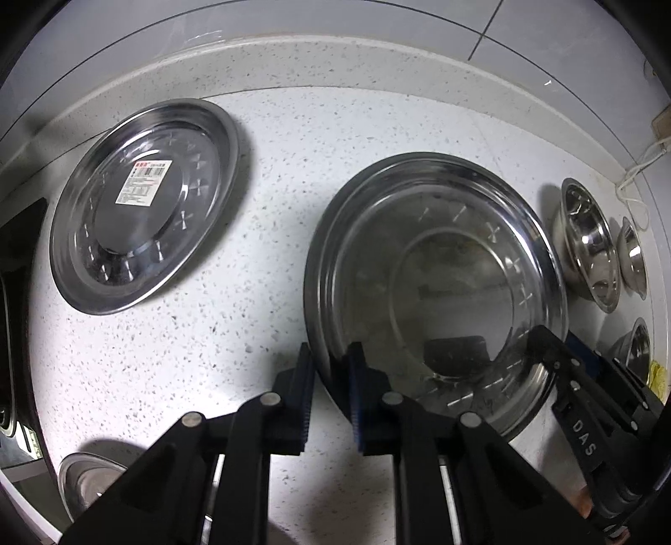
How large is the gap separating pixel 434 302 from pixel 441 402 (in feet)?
0.182

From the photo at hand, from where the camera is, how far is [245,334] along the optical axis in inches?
5.30

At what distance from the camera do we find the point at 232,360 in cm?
13.0

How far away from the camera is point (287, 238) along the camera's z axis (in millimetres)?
151

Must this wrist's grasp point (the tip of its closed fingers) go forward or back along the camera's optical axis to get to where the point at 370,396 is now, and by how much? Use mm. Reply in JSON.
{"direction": "back", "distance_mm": 48}

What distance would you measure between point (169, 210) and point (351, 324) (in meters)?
0.137

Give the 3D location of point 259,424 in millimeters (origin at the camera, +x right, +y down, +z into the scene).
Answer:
(-21, 42, 67)

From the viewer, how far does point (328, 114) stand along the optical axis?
0.595 feet

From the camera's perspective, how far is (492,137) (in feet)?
0.660

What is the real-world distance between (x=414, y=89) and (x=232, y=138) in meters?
0.182

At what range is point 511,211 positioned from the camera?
0.473 ft

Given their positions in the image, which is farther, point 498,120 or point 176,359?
point 498,120

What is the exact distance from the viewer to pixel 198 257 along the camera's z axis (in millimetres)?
143

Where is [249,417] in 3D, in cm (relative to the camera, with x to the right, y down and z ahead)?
(-2.5, 4.1, 6.9)

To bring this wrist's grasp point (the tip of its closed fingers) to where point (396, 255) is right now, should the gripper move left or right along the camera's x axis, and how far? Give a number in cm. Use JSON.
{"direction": "right", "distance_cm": 3.5}

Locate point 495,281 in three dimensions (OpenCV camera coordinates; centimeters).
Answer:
(10.3, -0.1, 14.1)

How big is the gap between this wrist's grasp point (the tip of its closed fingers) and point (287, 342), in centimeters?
2.4

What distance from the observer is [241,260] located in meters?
0.145

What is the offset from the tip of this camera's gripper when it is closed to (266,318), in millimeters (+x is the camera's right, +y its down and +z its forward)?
(-35, -15, 8)

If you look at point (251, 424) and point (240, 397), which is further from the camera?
point (240, 397)

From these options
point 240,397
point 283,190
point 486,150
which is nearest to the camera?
point 240,397

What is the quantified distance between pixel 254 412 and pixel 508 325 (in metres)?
0.150

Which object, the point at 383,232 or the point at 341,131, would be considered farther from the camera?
the point at 341,131

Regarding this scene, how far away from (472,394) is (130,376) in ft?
0.671

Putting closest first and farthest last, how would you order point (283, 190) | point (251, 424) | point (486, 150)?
point (251, 424), point (283, 190), point (486, 150)

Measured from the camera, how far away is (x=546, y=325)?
0.440 ft

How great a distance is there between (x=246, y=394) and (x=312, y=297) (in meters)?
0.065
